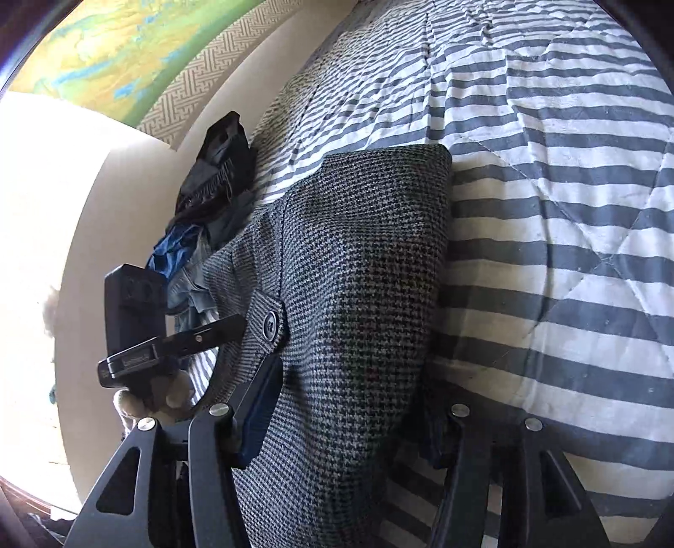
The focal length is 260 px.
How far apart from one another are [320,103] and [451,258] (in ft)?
1.118

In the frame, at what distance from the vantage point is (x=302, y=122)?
0.335 m

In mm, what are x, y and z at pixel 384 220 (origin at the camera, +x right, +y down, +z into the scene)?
(18, -28, 98)

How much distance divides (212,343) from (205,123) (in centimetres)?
69.2

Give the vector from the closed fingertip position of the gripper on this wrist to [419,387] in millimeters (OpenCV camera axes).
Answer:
(30, -1, -38)

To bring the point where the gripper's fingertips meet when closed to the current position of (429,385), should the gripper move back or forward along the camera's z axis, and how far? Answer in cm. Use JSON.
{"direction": "back", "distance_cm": 3.9}

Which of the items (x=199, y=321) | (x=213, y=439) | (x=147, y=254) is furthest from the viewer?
(x=147, y=254)

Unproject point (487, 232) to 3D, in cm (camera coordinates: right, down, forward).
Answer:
(6.5, -2.6, 9.9)

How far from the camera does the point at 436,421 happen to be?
0.073 metres

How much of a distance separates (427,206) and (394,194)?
15mm

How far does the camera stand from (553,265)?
0.241 ft

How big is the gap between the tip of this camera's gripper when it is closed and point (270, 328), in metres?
0.041

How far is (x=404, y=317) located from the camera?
84 mm

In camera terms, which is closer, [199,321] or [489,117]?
[489,117]

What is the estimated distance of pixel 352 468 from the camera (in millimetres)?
72

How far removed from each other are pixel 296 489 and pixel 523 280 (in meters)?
0.118

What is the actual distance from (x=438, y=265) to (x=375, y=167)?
0.055 m

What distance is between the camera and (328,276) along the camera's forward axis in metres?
0.099

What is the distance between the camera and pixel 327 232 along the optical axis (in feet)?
0.351

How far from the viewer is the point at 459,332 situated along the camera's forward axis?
100mm

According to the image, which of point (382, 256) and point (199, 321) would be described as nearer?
point (382, 256)

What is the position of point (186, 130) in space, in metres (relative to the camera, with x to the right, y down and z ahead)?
(-0.403, -0.437, 0.514)

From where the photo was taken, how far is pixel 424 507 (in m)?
0.081

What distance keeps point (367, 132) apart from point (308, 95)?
12.24 inches

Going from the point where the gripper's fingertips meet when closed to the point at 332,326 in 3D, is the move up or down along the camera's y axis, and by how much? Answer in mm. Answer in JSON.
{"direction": "up", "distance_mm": 25}

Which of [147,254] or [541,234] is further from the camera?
[147,254]

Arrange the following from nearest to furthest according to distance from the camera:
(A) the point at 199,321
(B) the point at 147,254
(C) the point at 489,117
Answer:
(C) the point at 489,117 → (A) the point at 199,321 → (B) the point at 147,254
